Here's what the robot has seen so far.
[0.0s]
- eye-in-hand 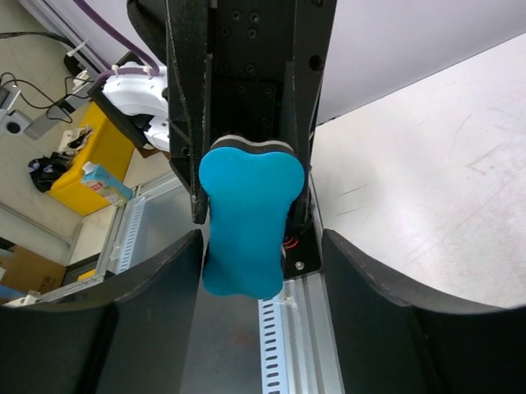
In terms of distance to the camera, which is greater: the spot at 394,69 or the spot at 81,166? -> The spot at 81,166.
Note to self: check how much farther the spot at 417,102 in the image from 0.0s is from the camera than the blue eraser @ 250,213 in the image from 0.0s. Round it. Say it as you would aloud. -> Forty-eight centimetres.
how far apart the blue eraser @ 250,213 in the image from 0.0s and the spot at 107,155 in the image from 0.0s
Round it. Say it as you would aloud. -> Three hundred twenty-five centimetres.
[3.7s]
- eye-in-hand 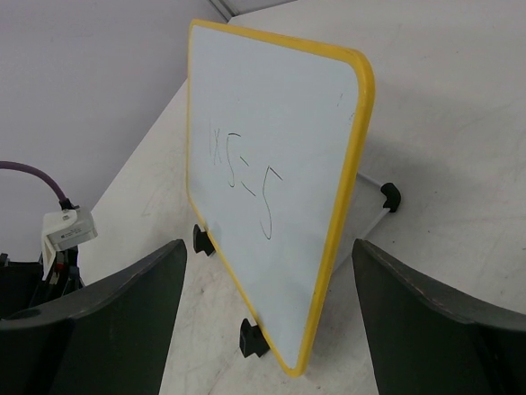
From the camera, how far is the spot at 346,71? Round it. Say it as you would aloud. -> Sixteen centimetres.
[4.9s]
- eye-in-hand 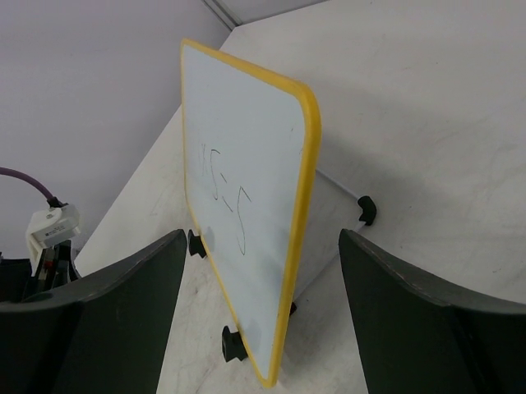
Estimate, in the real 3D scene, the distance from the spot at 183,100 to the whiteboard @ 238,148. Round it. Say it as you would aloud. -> Twenty centimetres.
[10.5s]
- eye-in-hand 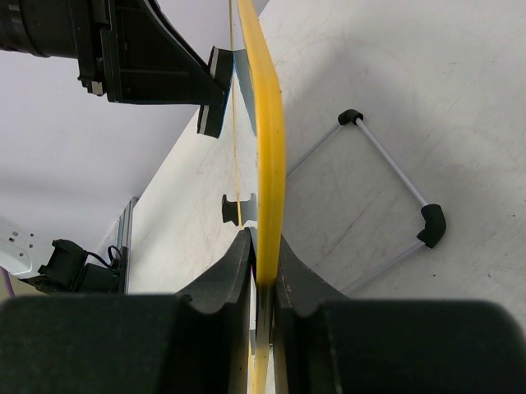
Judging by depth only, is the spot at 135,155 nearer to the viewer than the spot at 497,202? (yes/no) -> No.
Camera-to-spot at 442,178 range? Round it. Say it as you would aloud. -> Nineteen centimetres.
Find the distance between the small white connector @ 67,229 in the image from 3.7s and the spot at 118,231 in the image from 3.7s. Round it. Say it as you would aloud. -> Twenty-eight centimetres.
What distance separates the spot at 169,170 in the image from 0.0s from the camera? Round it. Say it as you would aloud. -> Ninety-three centimetres.
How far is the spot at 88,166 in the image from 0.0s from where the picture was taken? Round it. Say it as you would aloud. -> Eighty-nine centimetres.
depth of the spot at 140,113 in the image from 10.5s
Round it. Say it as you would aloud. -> Seventy-seven centimetres.
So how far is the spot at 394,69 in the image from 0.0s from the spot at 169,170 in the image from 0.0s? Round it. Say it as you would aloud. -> Sixty-three centimetres.
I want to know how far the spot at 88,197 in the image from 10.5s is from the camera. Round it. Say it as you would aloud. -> Eighty-three centimetres.
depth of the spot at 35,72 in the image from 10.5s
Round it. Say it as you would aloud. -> Sixty-seven centimetres.
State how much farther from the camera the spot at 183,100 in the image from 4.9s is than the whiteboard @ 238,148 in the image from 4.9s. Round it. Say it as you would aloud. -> Seventeen centimetres.
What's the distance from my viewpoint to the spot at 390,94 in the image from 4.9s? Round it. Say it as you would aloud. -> Thirty-one centimetres.
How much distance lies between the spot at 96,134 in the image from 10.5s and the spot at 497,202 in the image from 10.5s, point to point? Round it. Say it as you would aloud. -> Eighty-one centimetres.
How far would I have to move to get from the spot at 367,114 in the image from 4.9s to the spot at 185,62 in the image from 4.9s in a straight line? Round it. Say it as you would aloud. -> Twenty centimetres.
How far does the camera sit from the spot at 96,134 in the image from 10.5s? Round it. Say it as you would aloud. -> Seventy-six centimetres.
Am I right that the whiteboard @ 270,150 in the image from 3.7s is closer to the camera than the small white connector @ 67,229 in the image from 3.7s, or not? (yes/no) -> Yes.
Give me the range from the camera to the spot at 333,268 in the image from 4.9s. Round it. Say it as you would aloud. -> Twenty-six centimetres.
